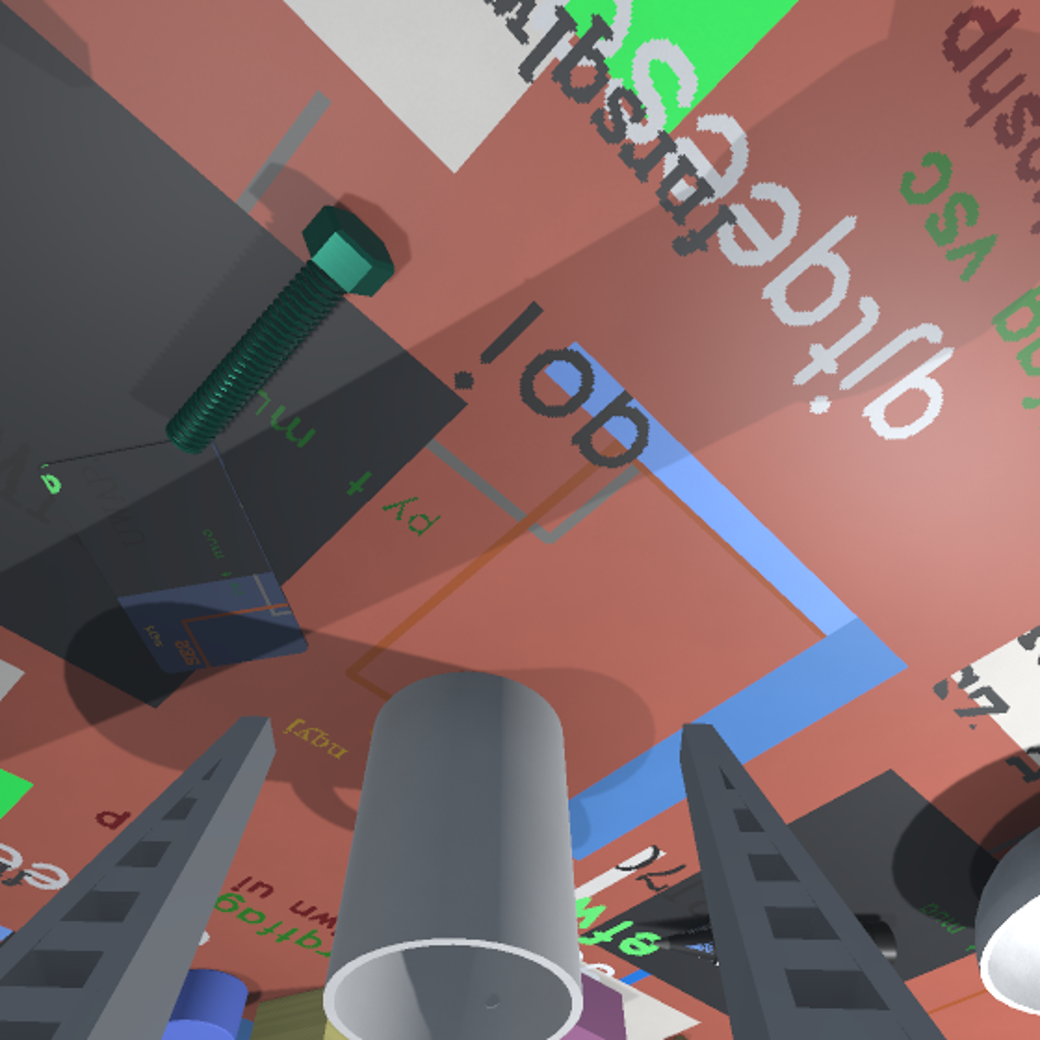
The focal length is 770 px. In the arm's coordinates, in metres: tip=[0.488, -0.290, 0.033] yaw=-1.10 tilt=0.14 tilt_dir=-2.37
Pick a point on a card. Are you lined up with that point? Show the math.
Card: at (177, 554)
Spot straight below the gripper: (490, 399)
Offset right in the image ≈ -0.101 m
Offset up in the image ≈ -0.052 m
Image right, in the arm's axes = (cos(yaw), sin(yaw)) = (cos(-1.10), sin(-1.10)) = (0.454, -0.891)
Image up, in the arm's axes = (-sin(yaw), cos(yaw)) = (0.891, 0.454)
Move = offset right * image right + offset up * image up = -0.101 * (0.454, -0.891) + (-0.052) * (0.891, 0.454) = (-0.092, 0.066) m
Goal = tip + move = (0.488, -0.290) + (-0.092, 0.066) = (0.396, -0.224) m
Distance to move = sqrt((-0.092)^2 + 0.066^2) = 0.113 m
Lined up (within 0.02 m)? 0.113 >= 0.02, so no
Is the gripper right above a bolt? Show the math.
Bolt: at (285, 324)
Spot straight below the gripper: (490, 399)
Offset right in the image ≈ -0.049 m
Offset up in the image ≈ 0.026 m
Image right, in the arm's axes = (cos(yaw), sin(yaw)) = (cos(-1.10), sin(-1.10)) = (0.454, -0.891)
Image up, in the arm's axes = (-sin(yaw), cos(yaw)) = (0.891, 0.454)
Move = offset right * image right + offset up * image up = -0.049 * (0.454, -0.891) + 0.026 * (0.891, 0.454) = (0.001, 0.055) m
Goal = tip + move = (0.488, -0.290) + (0.001, 0.055) = (0.489, -0.235) m
Distance to move = sqrt(0.001^2 + 0.055^2) = 0.055 m
Lined up (within 0.02 m)? 0.055 >= 0.02, so no
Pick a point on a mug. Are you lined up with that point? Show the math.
Mug: at (459, 871)
Spot straight below the gripper: (490, 399)
Offset right in the image ≈ -0.010 m
Offset up in the image ≈ -0.106 m
Image right, in the arm's axes = (cos(yaw), sin(yaw)) = (cos(-1.10), sin(-1.10)) = (0.454, -0.891)
Image up, in the arm's axes = (-sin(yaw), cos(yaw)) = (0.891, 0.454)
Move = offset right * image right + offset up * image up = -0.010 * (0.454, -0.891) + (-0.106) * (0.891, 0.454) = (-0.099, -0.039) m
Goal = tip + move = (0.488, -0.290) + (-0.099, -0.039) = (0.389, -0.329) m
Distance to move = sqrt((-0.099)^2 + (-0.039)^2) = 0.106 m
Lined up (within 0.02 m)? 0.106 >= 0.02, so no
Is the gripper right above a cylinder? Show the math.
Cylinder: at (207, 1007)
Spot straight below the gripper: (490, 399)
Offset right in the image ≈ -0.145 m
Offset up in the image ≈ -0.310 m
Image right, in the arm's axes = (cos(yaw), sin(yaw)) = (cos(-1.10), sin(-1.10)) = (0.454, -0.891)
Image up, in the arm's axes = (-sin(yaw), cos(yaw)) = (0.891, 0.454)
Move = offset right * image right + offset up * image up = -0.145 * (0.454, -0.891) + (-0.310) * (0.891, 0.454) = (-0.342, -0.012) m
Goal = tip + move = (0.488, -0.290) + (-0.342, -0.012) = (0.146, -0.302) m
Distance to move = sqrt((-0.342)^2 + (-0.012)^2) = 0.342 m
Lined up (within 0.02 m)? 0.342 >= 0.02, so no
